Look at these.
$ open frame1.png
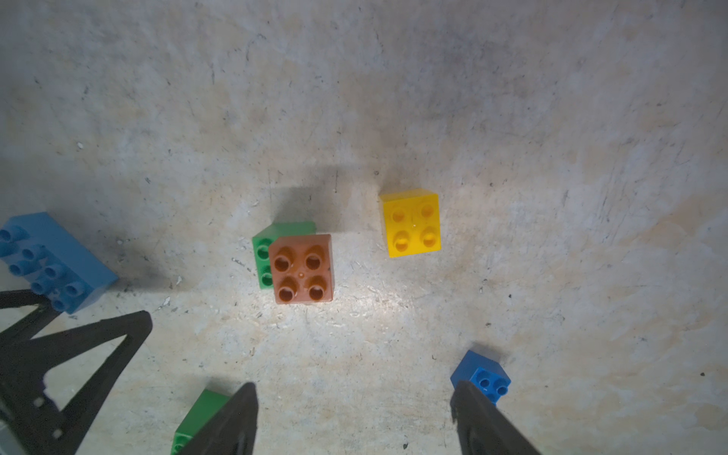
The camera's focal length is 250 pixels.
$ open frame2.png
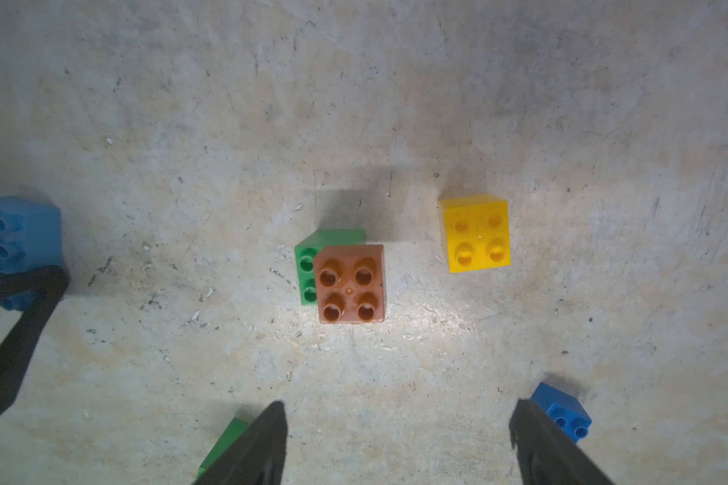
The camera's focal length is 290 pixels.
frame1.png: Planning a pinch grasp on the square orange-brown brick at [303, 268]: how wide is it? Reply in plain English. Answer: Edge to edge, the square orange-brown brick at [303, 268] spans 3.2 centimeters.
